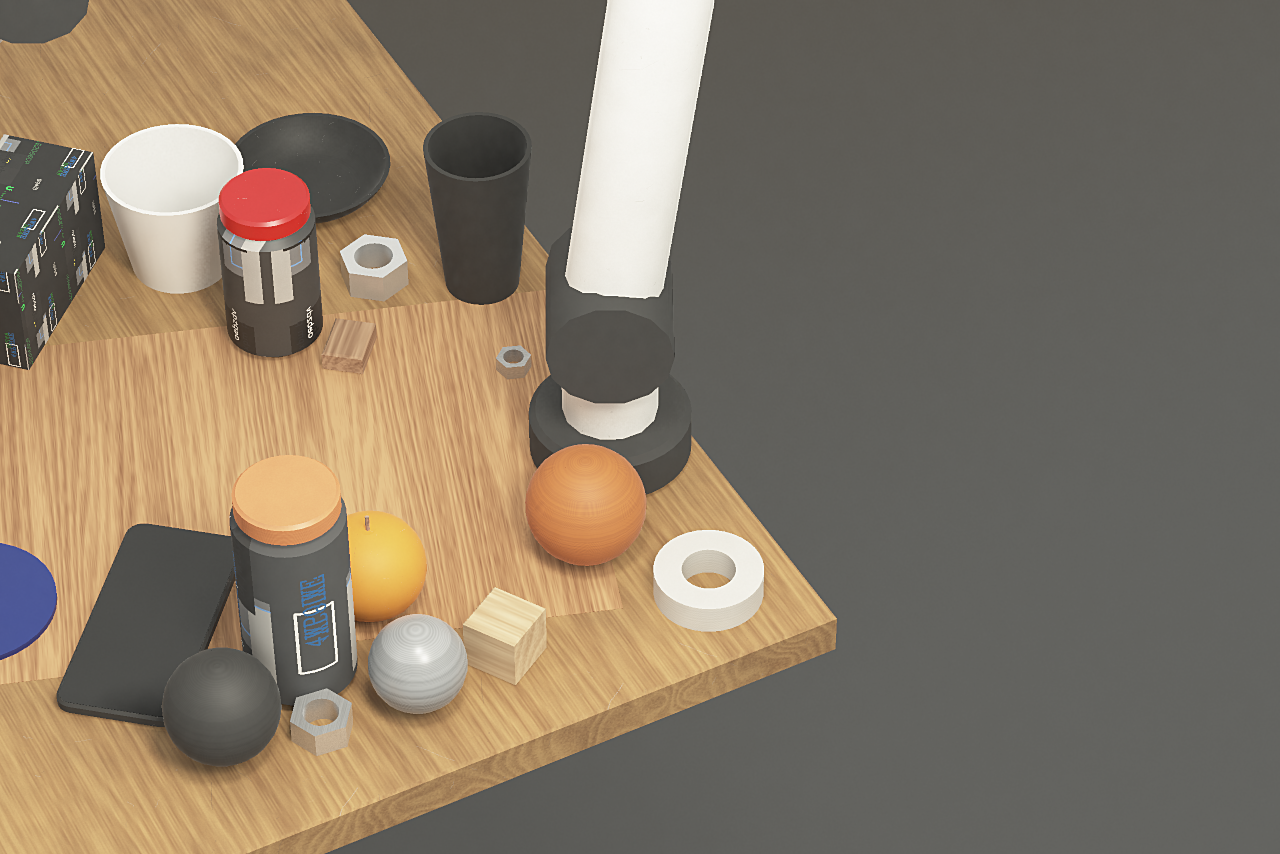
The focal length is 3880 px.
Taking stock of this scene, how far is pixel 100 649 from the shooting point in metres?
2.243

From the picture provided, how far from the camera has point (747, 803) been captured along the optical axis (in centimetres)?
317.0

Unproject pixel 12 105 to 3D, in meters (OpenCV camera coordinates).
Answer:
(-0.424, -0.217, 2.619)

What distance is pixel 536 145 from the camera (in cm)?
378.3

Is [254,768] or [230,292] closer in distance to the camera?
[254,768]

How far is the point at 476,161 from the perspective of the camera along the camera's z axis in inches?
96.72

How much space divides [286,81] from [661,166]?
52.2 centimetres

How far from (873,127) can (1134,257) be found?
0.307 m

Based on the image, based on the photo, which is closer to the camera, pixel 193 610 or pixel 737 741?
pixel 193 610

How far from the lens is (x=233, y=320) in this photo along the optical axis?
2.421 metres

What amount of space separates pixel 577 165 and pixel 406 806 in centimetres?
164.3

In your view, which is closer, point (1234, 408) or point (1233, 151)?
point (1234, 408)

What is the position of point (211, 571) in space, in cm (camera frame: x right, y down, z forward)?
(-25.3, 8.5, 228.8)

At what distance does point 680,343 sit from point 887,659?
43.4 cm

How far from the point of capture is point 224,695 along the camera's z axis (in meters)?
2.145

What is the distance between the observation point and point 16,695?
7.310ft

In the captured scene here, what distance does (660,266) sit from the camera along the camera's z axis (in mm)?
2253
